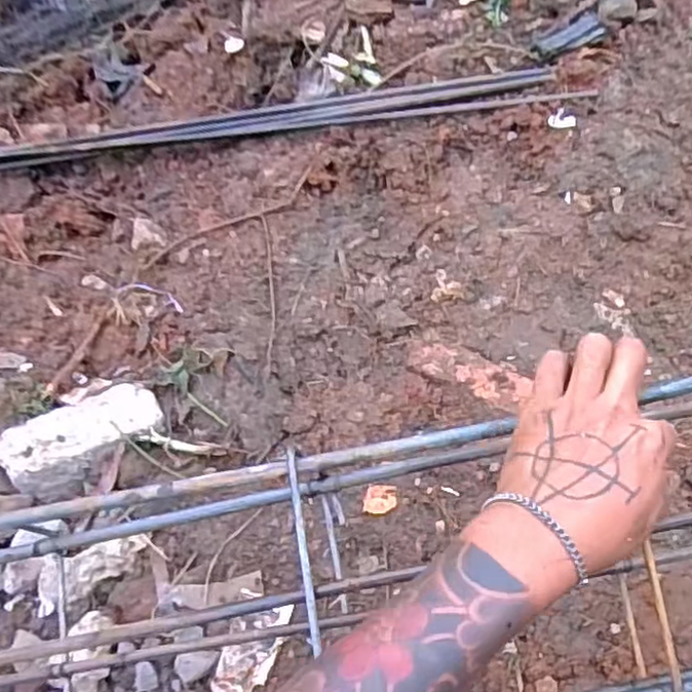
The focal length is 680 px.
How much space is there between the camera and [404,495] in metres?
0.652

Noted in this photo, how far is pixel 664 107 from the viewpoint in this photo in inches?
32.32

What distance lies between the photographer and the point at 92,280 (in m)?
0.888

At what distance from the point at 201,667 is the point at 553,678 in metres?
0.320

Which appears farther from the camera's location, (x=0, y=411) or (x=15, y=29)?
(x=15, y=29)

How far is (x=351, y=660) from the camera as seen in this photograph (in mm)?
249

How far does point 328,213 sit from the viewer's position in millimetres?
852

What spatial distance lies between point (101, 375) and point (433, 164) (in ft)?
1.456

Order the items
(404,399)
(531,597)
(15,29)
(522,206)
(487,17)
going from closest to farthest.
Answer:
1. (531,597)
2. (404,399)
3. (522,206)
4. (487,17)
5. (15,29)

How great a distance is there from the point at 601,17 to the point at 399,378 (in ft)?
1.786

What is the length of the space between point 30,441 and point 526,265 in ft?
1.788

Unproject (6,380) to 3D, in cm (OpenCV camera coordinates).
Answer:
(-35.7, 4.9, 81.9)

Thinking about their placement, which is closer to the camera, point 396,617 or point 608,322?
point 396,617

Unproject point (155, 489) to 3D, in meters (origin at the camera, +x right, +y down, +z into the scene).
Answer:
(-0.111, 0.090, 0.426)

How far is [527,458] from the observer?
0.310 metres

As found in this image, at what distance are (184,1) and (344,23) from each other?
24.9 centimetres

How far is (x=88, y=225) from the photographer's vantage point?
0.916m

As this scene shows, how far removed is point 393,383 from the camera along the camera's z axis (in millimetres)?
702

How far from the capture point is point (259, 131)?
91.3cm

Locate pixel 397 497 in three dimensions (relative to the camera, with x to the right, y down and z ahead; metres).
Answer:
(0.054, 0.151, 0.652)

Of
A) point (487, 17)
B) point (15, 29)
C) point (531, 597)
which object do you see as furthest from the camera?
point (15, 29)

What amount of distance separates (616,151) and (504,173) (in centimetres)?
13.0

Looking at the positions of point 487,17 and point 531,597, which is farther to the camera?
point 487,17
